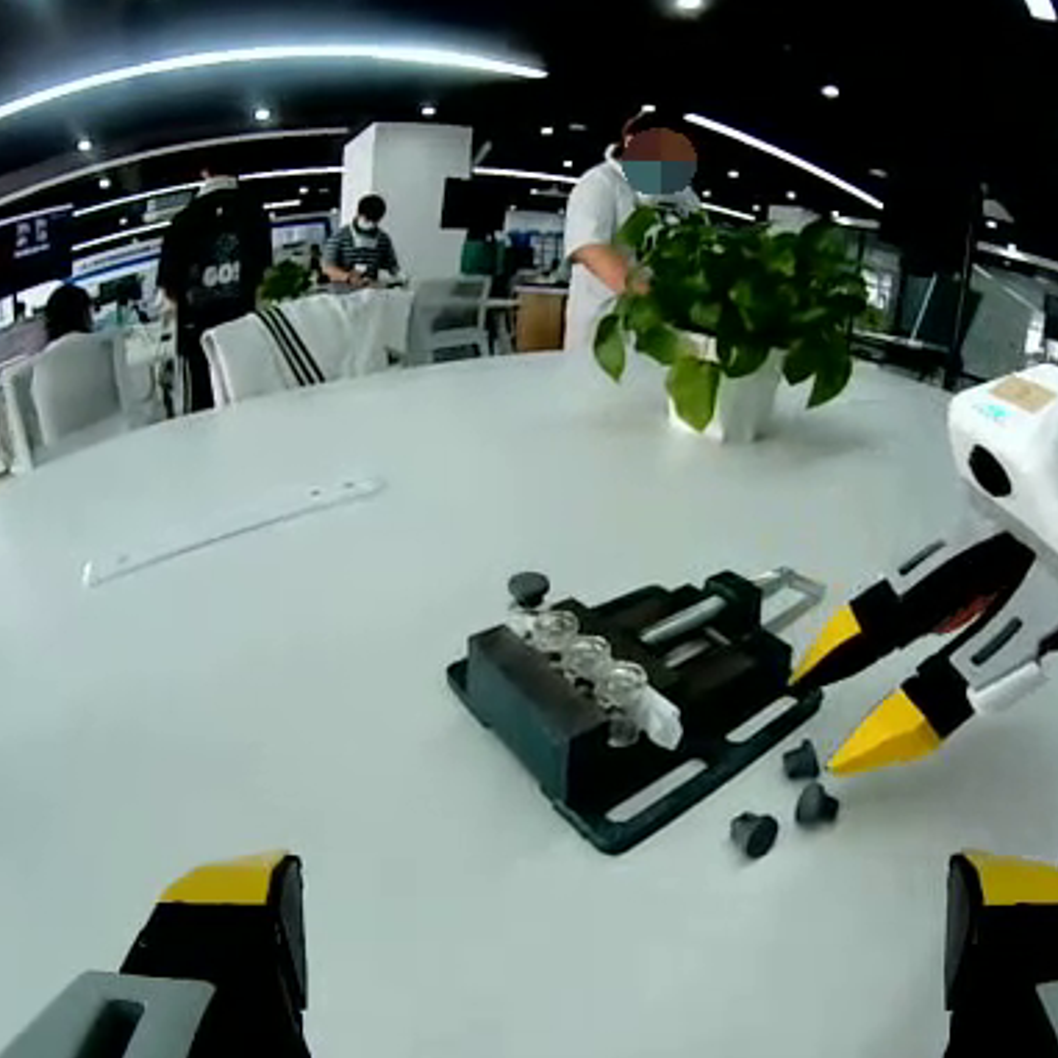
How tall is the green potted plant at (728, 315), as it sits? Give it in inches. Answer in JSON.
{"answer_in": 10.1}
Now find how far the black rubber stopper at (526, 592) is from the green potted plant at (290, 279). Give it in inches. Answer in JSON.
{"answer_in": 125.2}
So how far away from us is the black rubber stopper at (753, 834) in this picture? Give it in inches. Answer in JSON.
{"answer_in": 8.4}
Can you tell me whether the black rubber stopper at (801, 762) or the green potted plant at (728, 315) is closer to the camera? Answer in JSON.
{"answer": "black rubber stopper"}
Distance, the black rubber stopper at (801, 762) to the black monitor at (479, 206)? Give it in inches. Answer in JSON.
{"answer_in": 158.8}
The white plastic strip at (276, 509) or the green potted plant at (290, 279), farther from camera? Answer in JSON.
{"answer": "green potted plant"}
